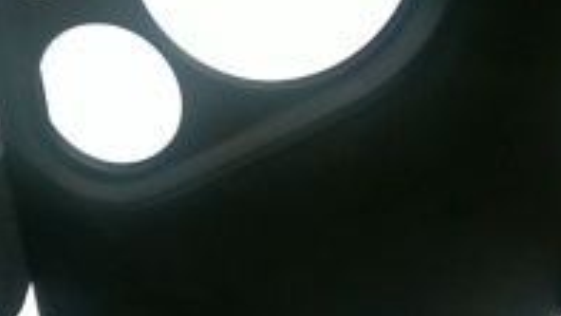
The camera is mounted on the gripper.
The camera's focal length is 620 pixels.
measured depth of the surface at (368, 189): 78 millimetres
range to the surface at (189, 300): 85 millimetres
range to the surface at (397, 197): 78 millimetres
